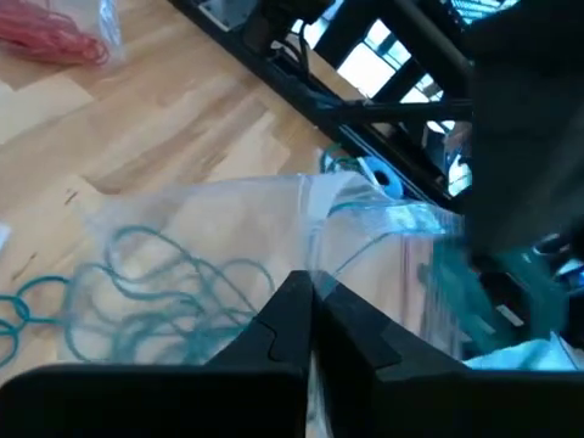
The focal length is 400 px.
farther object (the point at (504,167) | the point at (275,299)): the point at (504,167)
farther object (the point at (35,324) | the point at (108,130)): the point at (108,130)
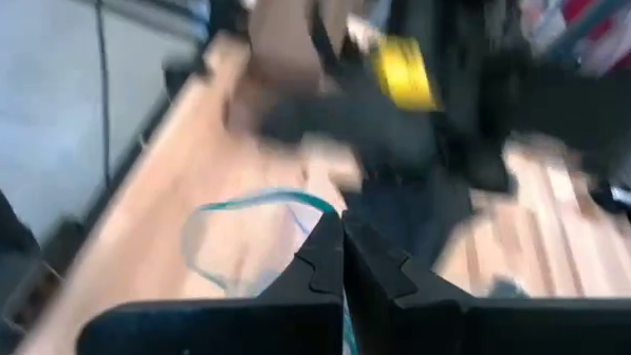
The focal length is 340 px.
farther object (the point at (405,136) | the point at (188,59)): the point at (188,59)
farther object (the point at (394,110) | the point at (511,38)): the point at (511,38)
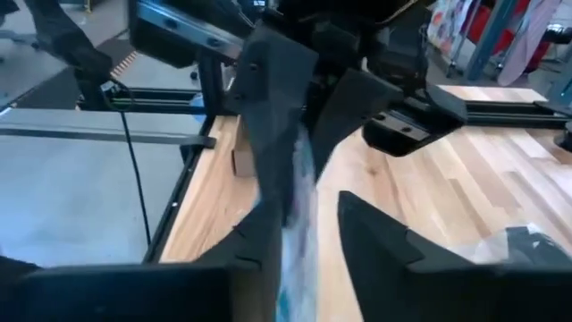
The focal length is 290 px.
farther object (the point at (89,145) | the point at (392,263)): the point at (89,145)
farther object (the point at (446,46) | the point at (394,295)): the point at (446,46)
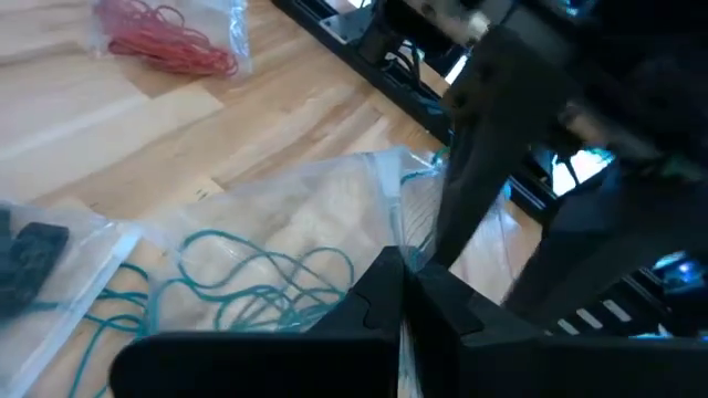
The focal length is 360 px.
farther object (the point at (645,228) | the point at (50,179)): the point at (50,179)
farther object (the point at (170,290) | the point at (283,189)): the point at (283,189)
